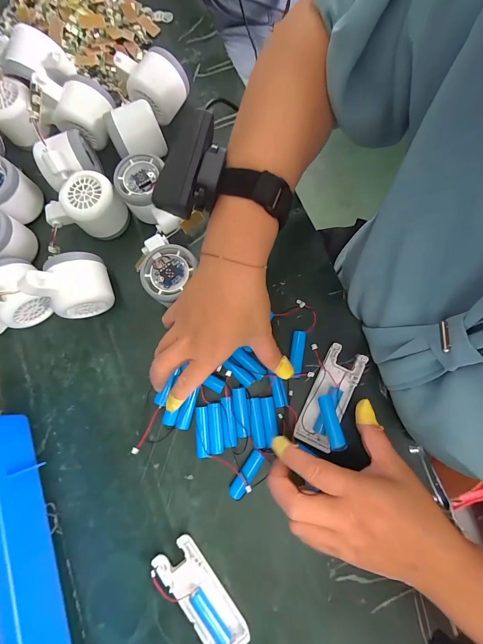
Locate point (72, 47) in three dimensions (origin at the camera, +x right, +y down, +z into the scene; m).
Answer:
(-0.221, -0.359, 0.375)

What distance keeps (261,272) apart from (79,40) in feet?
1.408

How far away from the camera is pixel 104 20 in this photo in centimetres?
37.7

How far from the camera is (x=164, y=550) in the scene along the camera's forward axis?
285 millimetres

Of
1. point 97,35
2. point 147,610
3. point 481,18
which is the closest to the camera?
point 481,18

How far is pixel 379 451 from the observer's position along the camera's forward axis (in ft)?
0.823

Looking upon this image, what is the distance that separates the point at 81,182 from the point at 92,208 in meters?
0.032

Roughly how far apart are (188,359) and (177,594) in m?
0.227

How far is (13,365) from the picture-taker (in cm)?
32.6

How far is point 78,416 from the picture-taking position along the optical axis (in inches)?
12.36

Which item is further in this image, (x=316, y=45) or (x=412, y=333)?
(x=412, y=333)

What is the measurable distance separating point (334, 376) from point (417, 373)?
0.082m

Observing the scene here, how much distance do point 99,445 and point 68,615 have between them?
0.150m

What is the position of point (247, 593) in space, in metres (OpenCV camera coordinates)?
(0.006, 0.261, 0.276)

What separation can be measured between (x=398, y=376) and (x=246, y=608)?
0.861ft

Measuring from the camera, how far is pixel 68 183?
12.04 inches

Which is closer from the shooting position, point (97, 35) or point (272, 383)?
point (272, 383)

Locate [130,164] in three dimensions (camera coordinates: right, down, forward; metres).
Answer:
(-0.120, -0.171, 0.312)

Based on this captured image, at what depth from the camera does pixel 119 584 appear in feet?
0.923

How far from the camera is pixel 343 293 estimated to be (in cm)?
32.6

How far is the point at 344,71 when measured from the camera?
192 millimetres

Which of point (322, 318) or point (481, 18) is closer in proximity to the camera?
point (481, 18)

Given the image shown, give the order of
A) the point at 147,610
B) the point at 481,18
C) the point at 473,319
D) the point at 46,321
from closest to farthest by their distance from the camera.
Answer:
the point at 481,18 → the point at 473,319 → the point at 147,610 → the point at 46,321
